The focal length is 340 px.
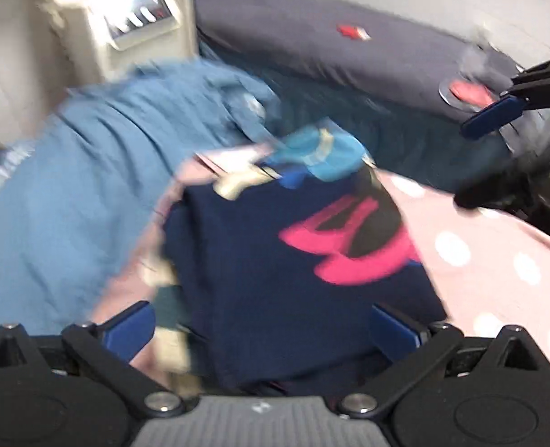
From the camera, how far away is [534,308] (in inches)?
19.36

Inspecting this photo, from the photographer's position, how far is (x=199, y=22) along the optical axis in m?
1.221

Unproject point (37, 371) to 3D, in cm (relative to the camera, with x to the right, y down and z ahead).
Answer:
(-5.5, 3.4, 5.8)

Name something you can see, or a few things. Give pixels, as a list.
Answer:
- navy garment (279, 259)

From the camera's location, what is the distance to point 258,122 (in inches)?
26.08

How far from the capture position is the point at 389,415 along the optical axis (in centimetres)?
6.1

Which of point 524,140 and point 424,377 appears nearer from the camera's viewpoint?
point 424,377

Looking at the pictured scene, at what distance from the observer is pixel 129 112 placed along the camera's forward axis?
1.863 feet

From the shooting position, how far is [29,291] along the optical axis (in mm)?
383

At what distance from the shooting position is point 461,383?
0.204 ft

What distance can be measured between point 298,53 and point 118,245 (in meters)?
0.956

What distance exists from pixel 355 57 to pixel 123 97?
30.93 inches

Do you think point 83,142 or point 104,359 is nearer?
point 104,359

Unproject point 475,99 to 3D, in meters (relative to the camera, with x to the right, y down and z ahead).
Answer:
(0.591, -0.363, 0.814)

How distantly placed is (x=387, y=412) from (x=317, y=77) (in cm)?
122.4

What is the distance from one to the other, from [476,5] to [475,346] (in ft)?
5.489

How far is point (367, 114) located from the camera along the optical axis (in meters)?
1.119
